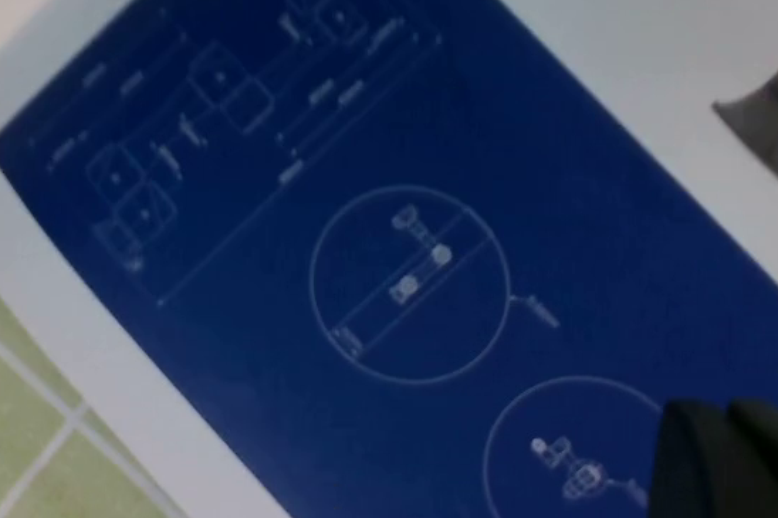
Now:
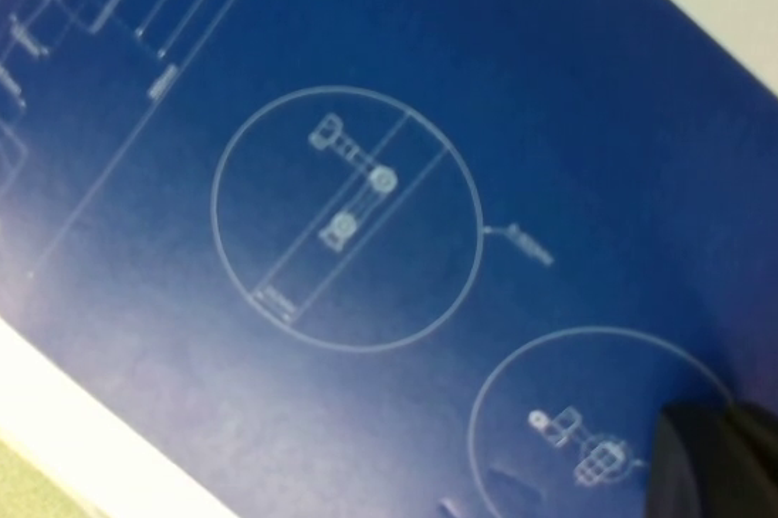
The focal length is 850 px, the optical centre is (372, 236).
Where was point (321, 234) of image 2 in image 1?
[390, 291]
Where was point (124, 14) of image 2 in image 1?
[270, 124]
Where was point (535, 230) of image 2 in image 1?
[548, 301]
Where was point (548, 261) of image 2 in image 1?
[555, 325]
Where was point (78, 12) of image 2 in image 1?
[235, 118]
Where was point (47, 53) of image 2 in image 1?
[206, 143]
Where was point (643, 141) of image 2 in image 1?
[627, 245]
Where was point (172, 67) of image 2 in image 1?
[300, 161]
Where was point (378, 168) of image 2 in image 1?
[439, 245]
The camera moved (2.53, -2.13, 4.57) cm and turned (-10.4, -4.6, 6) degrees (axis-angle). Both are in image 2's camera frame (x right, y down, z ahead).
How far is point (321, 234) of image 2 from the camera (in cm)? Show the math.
Match in image 1: (390, 291)
Lens distortion: small
With the camera's turn undone = (390, 291) rotated by (10.4, 4.6, -6) degrees = (456, 130)
Parallax in x = 456 − 321 = 135 px
Pixels from centre = 456 − 372 = 84 px
Depth = (focal length × move right − pixels from centre × move ahead) / parallax = (850 × 2.53 − 84 × 4.57) / 135 = (2150.5 − 383.88) / 135 = 1766.62 / 135 = 13.1 cm
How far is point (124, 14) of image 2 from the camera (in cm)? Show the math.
Match in image 1: (270, 124)
Lens distortion: small
With the camera's turn undone = (270, 124) rotated by (10.4, 4.6, -6) degrees = (316, -29)
Parallax in x = 316 − 124 = 192 px
Pixels from centre = 316 − 372 = -56 px
Depth = (focal length × move right − pixels from centre × move ahead) / parallax = (850 × 2.53 − (-56) × 4.57) / 192 = (2150.5 − (-255.92)) / 192 = 2406.42 / 192 = 12.5 cm
